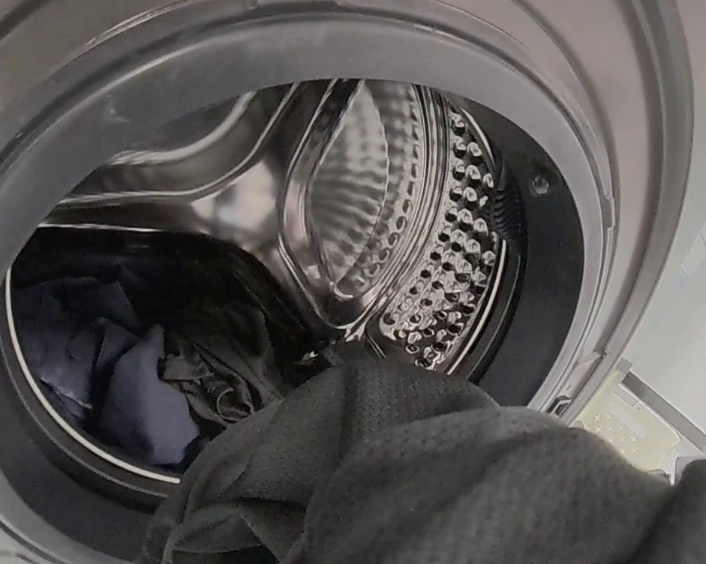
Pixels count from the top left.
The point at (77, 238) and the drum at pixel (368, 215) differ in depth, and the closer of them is the point at (77, 238).
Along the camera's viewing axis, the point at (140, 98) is 61 mm out.
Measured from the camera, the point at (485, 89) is 88 mm away.
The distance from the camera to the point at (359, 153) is 413 mm.
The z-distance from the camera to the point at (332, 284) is 480 mm.
